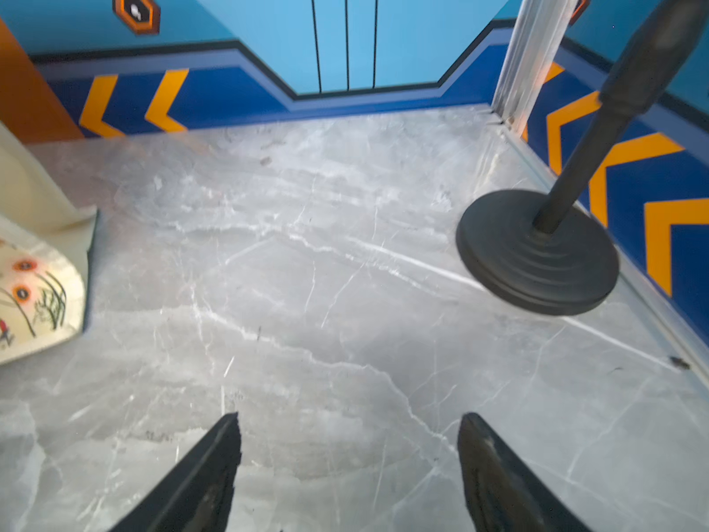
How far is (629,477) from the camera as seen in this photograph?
0.505ft

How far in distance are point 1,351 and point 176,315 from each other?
10.9 cm

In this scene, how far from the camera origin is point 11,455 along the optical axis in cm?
16.2

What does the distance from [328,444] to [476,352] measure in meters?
0.11

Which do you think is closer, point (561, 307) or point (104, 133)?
point (561, 307)

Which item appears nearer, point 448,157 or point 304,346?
point 304,346

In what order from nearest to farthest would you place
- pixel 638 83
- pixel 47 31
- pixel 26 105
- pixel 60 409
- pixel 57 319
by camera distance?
pixel 638 83, pixel 60 409, pixel 57 319, pixel 47 31, pixel 26 105

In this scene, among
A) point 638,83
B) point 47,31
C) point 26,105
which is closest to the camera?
point 638,83

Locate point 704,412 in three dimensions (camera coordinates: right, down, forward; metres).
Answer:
(0.197, 0.077, 0.172)

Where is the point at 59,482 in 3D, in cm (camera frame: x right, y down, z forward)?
(-15.3, 10.5, 15.5)

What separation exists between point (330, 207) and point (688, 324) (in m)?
0.32

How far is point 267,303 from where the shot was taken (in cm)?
21.8

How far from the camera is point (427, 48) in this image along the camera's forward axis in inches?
14.84

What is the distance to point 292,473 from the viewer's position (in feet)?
0.51

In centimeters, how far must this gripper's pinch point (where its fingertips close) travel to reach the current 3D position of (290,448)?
8.7

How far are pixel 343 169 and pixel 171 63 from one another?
0.25m

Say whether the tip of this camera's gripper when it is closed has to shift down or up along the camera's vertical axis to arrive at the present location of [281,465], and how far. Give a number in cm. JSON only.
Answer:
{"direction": "down", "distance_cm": 4.9}

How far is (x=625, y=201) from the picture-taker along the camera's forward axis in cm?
29.9

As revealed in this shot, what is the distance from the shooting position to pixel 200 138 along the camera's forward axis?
0.36 meters

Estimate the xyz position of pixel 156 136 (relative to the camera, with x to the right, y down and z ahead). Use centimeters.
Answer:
(-24.5, -15.0, 36.4)

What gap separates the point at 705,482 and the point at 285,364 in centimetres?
22.7

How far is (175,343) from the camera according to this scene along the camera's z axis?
0.20 m

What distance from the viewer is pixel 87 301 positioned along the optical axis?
0.726ft

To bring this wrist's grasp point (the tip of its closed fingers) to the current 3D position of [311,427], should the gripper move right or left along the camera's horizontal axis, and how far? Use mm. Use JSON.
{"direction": "left", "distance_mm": 24}

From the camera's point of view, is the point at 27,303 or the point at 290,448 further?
the point at 27,303

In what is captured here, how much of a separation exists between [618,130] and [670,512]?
179 millimetres

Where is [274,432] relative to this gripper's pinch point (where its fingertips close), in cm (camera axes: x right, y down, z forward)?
(-4.5, 3.8, 7.2)
